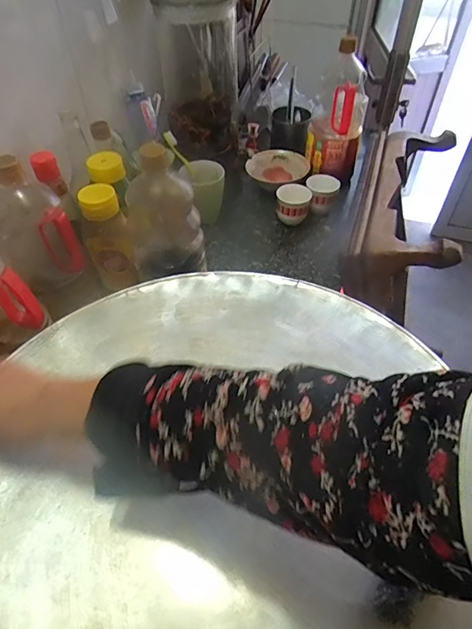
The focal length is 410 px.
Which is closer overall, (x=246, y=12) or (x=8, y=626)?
(x=8, y=626)

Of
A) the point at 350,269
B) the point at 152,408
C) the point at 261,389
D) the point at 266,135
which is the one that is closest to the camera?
the point at 261,389

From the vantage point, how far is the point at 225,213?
3.034 ft

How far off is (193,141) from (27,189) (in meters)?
0.437

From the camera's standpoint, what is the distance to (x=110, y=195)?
60.2 cm

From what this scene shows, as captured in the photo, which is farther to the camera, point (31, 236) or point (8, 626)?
point (31, 236)

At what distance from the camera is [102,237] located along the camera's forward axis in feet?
2.065

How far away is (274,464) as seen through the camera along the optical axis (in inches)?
8.86

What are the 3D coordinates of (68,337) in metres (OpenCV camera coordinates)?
(-0.216, 0.030, 0.530)

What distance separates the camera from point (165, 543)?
0.373 m

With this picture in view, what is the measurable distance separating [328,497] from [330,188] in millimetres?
864

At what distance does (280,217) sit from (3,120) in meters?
0.545

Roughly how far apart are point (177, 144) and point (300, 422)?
0.770 meters

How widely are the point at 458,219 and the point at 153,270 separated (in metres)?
2.304

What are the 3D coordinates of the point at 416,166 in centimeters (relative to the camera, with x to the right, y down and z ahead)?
(105.6, -87.0, 240.6)

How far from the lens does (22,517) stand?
1.276 ft

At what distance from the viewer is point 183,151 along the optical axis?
35.01 inches

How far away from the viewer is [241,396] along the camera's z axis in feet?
0.814

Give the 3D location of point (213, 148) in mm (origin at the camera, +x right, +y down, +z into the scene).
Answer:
(-49, -364, 899)

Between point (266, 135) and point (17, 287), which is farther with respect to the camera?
point (266, 135)

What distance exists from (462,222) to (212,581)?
2.522 m

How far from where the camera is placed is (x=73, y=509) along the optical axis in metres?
0.392

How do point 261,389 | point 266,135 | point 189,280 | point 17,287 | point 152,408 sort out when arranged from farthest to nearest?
point 266,135, point 189,280, point 17,287, point 152,408, point 261,389
